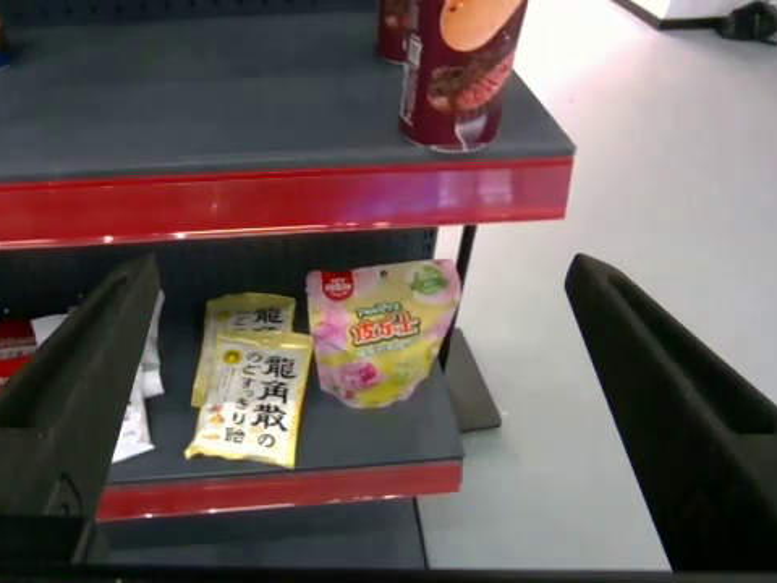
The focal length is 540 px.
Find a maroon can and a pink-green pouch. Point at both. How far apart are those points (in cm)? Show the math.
Maroon can: at (460, 65), depth ≈ 29.5 cm
Pink-green pouch: at (381, 331), depth ≈ 61.3 cm
Gap across the image ≈ 17.0 cm
Depth gap = 61.3 - 29.5 = 31.8 cm
Distance = √(gap across the image² + depth gap²) = √(17.0² + 31.8²) = 36.1 cm
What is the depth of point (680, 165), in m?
1.950
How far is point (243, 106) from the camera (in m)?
0.386
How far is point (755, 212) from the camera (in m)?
1.790
